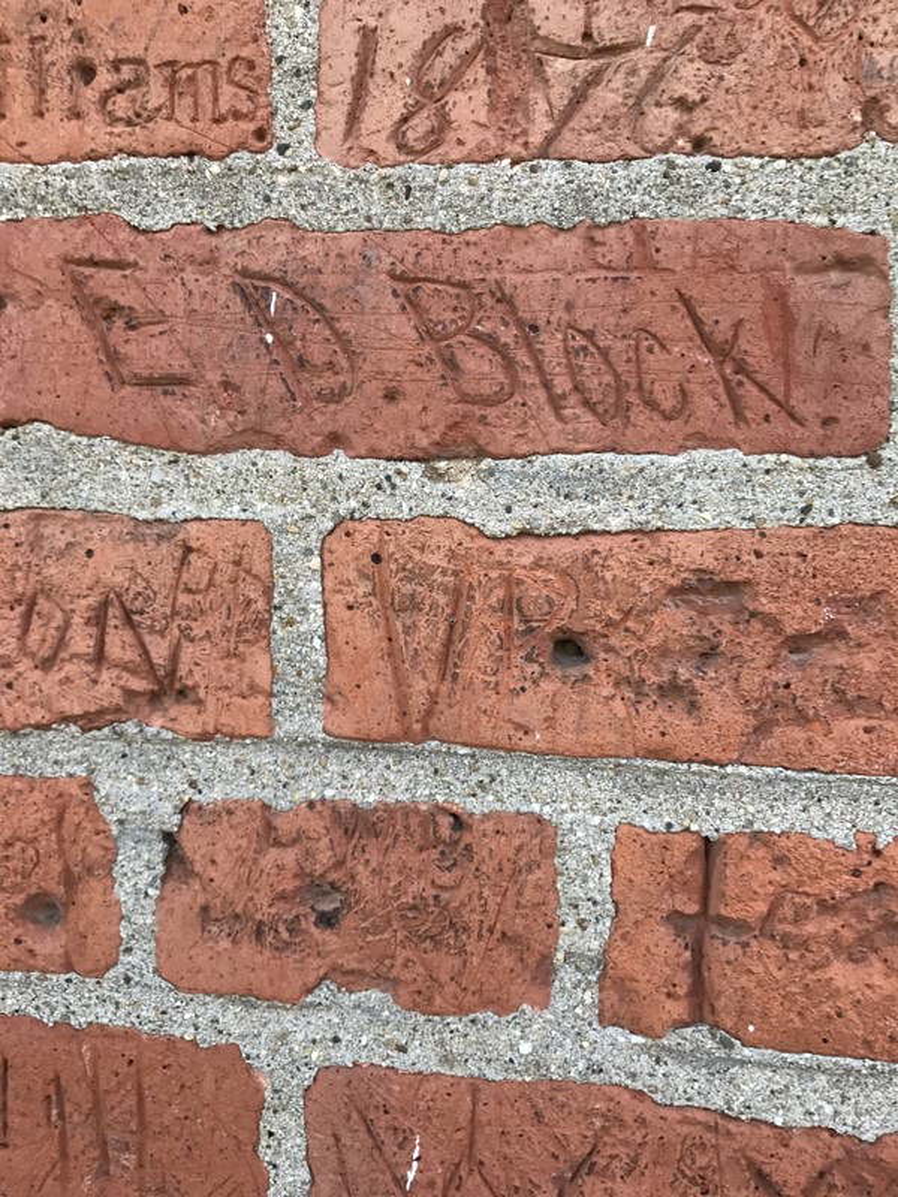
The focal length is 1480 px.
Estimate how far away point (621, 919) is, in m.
0.364
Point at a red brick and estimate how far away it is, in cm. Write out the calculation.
Pixel: (361, 904)
Edges: (160, 898), (556, 913)
Size in the image = √((556 - 160)² + (913 - 898)²) = 396 px
True size ≈ 10.0 cm
Distance from the camera = focal length × true size / size in the image = 1480 × 10.0 / 396 = 37.4 cm
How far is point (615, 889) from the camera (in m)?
0.364
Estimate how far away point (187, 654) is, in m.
0.373
